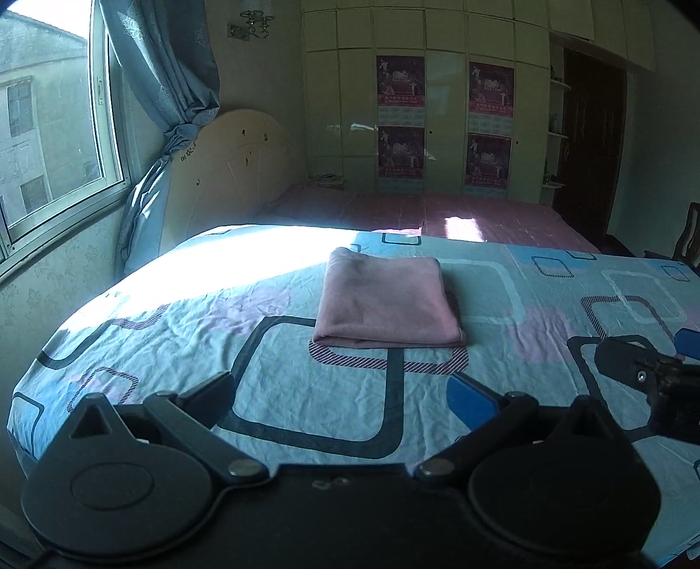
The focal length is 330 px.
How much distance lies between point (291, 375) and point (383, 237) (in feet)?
1.759

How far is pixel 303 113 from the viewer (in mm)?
2407

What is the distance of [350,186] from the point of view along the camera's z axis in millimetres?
2773

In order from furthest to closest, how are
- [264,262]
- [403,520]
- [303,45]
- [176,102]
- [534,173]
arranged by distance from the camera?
[534,173] > [303,45] > [176,102] > [264,262] > [403,520]

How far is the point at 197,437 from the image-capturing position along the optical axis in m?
0.069

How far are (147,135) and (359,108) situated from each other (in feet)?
6.362

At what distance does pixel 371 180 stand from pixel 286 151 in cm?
90.9

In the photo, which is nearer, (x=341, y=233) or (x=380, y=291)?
(x=380, y=291)

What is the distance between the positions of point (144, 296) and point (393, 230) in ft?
4.299

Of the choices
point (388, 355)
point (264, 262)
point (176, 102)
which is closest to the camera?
point (388, 355)

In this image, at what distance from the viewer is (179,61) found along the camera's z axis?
78.9 cm

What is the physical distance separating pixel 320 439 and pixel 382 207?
184.6 cm

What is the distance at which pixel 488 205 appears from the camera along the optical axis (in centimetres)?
194.2

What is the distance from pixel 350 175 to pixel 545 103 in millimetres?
1901

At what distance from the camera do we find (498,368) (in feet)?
1.496

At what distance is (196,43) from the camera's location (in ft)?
2.820

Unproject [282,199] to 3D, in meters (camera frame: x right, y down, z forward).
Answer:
(-0.389, -0.636, 2.018)

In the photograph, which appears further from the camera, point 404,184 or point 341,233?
point 404,184

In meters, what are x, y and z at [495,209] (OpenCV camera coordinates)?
(0.969, -0.563, 1.866)

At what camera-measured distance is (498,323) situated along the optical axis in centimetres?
55.4

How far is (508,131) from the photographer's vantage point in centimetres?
223.0

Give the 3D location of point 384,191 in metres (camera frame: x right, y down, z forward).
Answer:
(0.362, -0.930, 2.746)

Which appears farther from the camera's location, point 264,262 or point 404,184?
point 404,184
